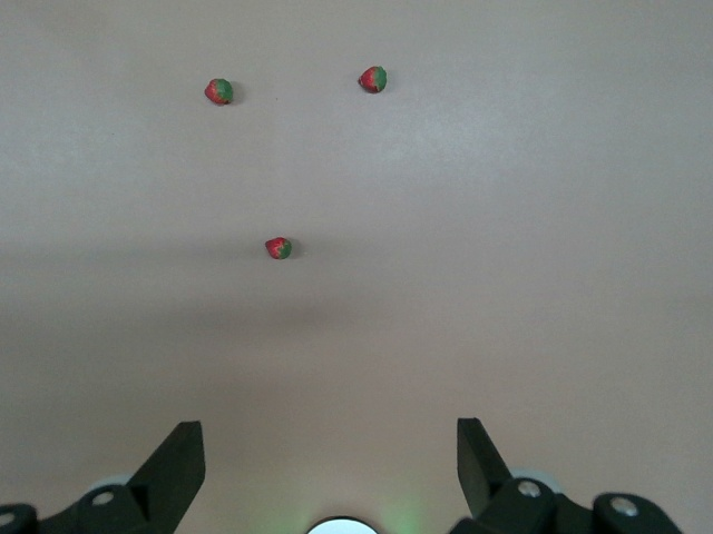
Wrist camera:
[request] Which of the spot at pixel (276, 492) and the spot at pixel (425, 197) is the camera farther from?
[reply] spot at pixel (276, 492)
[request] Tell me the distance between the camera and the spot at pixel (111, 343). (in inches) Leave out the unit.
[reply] 26
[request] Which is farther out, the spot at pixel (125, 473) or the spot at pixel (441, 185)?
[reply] spot at pixel (125, 473)
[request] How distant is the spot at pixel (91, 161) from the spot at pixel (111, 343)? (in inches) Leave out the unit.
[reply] 11
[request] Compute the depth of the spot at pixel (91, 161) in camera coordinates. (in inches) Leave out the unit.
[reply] 24
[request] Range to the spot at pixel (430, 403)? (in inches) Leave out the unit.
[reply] 27
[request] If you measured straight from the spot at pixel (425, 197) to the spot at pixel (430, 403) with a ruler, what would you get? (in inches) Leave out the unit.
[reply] 13
